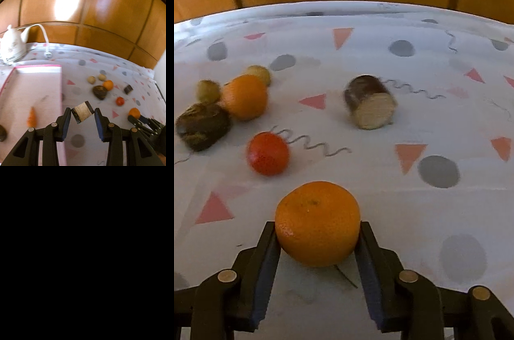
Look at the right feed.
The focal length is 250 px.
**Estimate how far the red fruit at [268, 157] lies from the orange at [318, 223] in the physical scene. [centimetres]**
around 6.6 cm

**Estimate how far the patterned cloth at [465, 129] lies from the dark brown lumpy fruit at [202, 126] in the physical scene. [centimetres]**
around 20.7 cm

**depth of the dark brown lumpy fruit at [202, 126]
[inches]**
around 6.9 in

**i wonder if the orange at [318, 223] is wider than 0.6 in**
yes

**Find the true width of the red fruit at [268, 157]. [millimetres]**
around 28 mm

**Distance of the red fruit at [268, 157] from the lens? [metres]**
around 0.152 m

